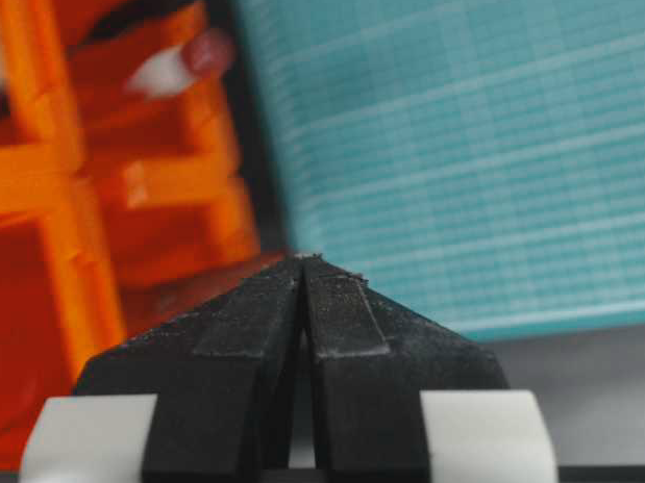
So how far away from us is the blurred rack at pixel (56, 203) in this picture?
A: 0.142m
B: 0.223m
B
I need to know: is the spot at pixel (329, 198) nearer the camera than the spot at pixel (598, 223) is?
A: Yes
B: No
B
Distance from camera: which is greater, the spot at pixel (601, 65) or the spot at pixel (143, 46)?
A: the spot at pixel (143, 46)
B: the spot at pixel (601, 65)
B
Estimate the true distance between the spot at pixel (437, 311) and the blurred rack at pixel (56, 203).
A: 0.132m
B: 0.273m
B
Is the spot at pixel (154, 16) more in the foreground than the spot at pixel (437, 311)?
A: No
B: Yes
B
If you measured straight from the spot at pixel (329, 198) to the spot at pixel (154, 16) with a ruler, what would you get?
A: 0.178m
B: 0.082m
A
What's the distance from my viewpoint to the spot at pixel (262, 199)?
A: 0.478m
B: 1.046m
A
